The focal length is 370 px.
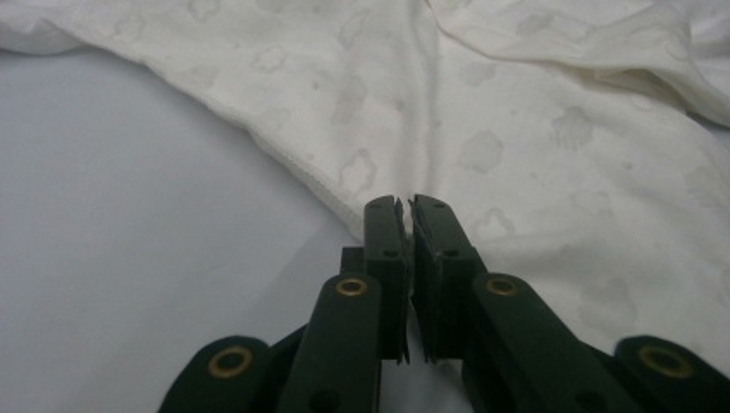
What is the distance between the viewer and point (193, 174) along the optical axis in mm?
127

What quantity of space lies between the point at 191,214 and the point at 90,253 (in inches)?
1.21

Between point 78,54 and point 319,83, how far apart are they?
0.108 m

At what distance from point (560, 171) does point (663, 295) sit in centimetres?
4.6

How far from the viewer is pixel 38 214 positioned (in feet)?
0.387

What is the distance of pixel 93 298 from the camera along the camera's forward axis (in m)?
0.104

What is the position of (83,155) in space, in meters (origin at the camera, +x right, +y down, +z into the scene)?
(-0.099, -0.018, 0.131)

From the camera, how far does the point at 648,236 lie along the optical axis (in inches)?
4.01

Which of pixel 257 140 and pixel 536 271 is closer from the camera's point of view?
pixel 536 271

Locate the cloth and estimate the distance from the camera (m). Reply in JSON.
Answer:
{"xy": [519, 129], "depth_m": 0.137}

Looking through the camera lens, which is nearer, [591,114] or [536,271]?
[536,271]

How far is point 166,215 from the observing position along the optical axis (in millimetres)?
118

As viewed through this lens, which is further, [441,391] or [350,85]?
[350,85]

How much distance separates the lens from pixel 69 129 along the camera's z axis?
137 millimetres

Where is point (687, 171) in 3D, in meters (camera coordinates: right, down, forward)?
(0.103, -0.011, 0.118)

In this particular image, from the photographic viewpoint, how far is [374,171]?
11.5 cm

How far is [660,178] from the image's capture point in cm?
11.8

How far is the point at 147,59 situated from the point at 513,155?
0.486ft
